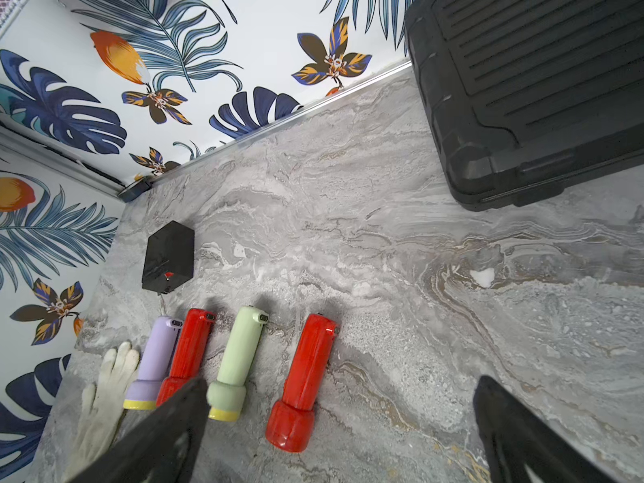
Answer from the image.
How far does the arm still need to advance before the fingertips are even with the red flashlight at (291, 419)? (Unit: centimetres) 10 cm.
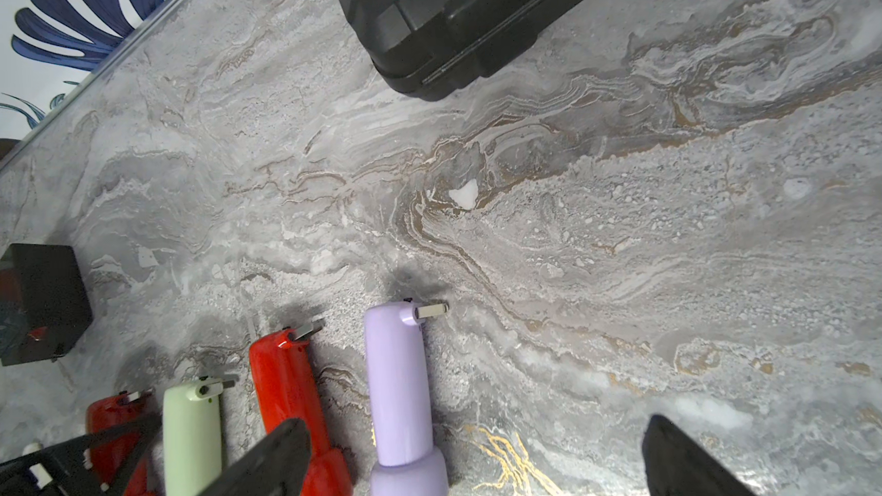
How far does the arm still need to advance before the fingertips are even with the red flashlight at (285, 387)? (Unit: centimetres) 11 cm.
